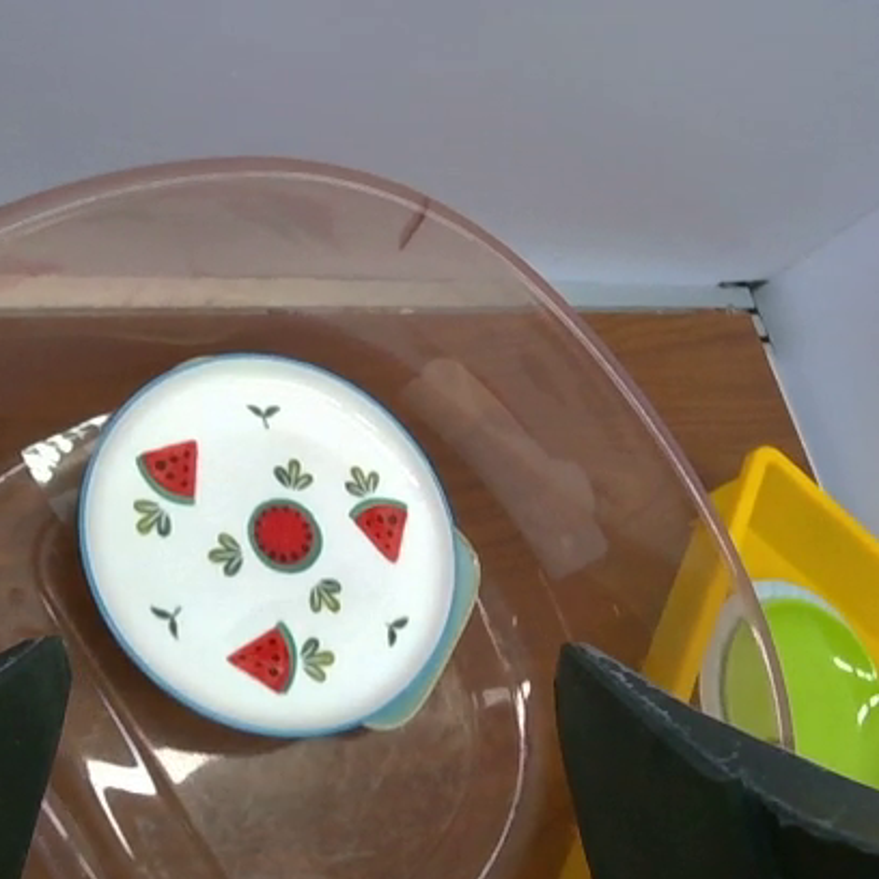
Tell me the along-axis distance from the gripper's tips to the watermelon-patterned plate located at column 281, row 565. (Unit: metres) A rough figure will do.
0.20 m
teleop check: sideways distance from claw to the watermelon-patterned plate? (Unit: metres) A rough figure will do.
0.03 m left
